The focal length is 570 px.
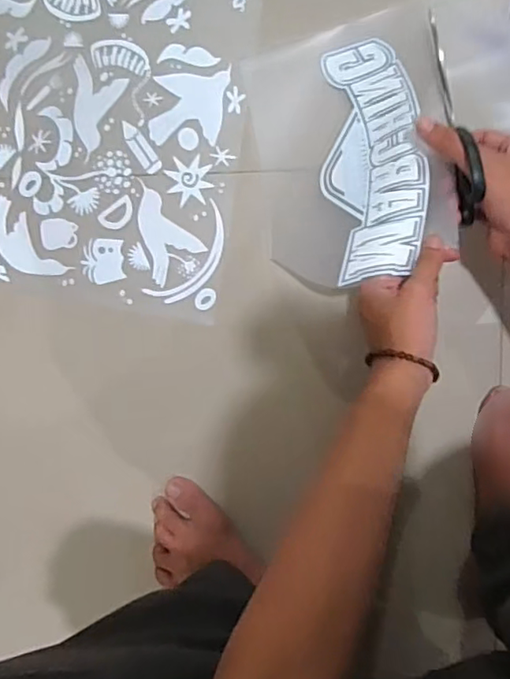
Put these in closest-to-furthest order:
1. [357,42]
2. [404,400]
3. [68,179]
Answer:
[404,400]
[357,42]
[68,179]

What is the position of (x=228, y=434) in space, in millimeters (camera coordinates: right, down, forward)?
(-28, 103, 639)

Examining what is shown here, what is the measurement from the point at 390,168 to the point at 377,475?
10.61 inches

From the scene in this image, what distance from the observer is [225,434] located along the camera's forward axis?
64.0 cm

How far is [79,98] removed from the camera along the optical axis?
0.603m

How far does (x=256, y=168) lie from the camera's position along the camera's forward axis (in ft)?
1.923

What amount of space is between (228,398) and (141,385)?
0.104 metres

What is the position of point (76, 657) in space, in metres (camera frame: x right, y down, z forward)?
(-0.113, 0.200, 0.382)

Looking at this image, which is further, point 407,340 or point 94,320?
point 94,320

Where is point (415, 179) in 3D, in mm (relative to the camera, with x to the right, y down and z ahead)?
(142, -141, 487)

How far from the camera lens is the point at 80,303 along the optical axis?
646mm

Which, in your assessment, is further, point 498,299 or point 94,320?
point 94,320

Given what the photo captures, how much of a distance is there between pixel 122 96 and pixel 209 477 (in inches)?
16.92

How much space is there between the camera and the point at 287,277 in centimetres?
59.9

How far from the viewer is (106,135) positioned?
606 millimetres

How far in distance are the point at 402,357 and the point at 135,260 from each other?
1.061 feet

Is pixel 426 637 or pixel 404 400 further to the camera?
pixel 426 637

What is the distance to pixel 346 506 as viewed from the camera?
393 mm

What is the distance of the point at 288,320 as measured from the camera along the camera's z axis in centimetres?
60.5

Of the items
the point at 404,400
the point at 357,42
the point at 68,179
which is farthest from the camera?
the point at 68,179

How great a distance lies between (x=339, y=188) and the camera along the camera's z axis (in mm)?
541

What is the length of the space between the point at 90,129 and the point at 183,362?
276 mm

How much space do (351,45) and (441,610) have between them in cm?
58.3
